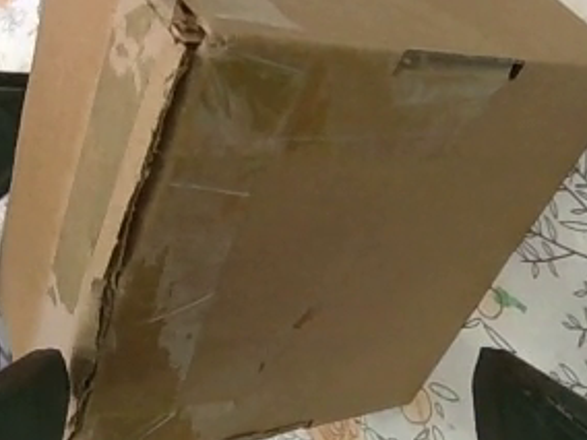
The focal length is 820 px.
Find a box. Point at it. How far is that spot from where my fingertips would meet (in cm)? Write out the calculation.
Where the fingertips would meet: pixel (270, 370), depth ≈ 14.9 cm
Box: pixel (306, 112), depth ≈ 12.7 cm
Forward = object depth − fingertip depth = 12.7 − 14.9 = -2.2 cm
Right of the fingertips ≈ 0.6 cm
Down from the fingertips ≈ -4.3 cm
Distance = √(forward² + right² + down²) = √((-2.2)² + 0.6² + (-4.3)²) = 4.9 cm
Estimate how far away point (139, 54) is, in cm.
11.9
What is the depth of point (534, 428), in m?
0.116
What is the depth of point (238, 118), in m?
0.121
